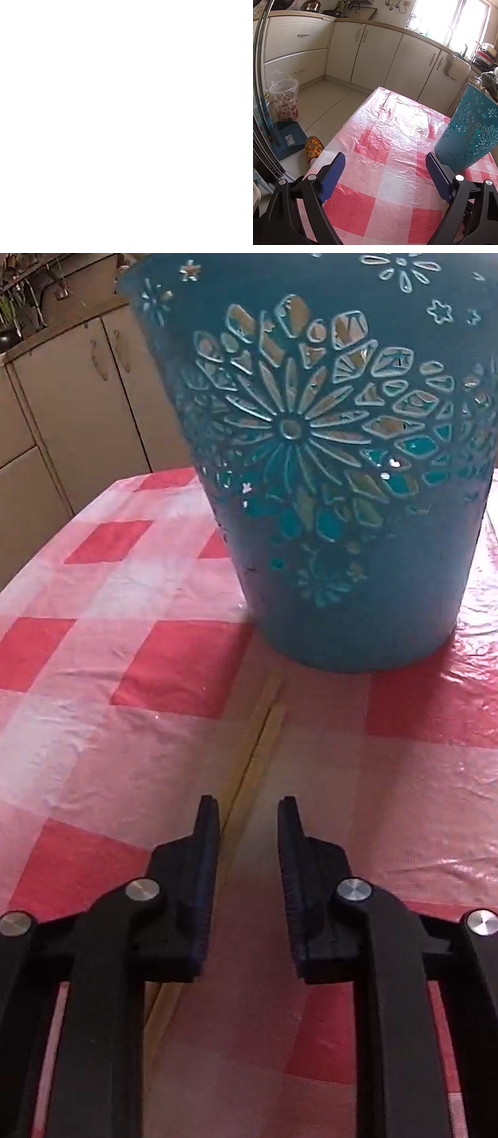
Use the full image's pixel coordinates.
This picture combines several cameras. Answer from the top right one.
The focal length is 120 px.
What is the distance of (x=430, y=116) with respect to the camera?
33.7cm

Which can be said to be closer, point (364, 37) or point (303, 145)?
point (303, 145)

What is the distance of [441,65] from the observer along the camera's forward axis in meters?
0.839

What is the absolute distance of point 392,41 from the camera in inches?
33.66

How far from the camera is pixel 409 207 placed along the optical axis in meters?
0.122

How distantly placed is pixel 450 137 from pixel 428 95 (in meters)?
0.990

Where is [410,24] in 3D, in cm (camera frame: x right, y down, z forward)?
(42.7, -132.3, 109.5)

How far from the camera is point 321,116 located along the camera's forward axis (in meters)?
0.824

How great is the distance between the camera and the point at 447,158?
7.41 inches

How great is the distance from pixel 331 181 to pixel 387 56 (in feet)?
3.623

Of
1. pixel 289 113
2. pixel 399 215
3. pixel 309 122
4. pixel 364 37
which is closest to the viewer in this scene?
pixel 399 215

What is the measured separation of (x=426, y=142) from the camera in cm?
23.9

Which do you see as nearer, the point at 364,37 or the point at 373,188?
the point at 373,188

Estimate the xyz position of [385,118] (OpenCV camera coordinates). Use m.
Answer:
(0.021, -0.009, 0.257)

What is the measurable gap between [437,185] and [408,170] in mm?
101

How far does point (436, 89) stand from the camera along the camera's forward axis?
983mm

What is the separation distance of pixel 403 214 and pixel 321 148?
0.510 metres
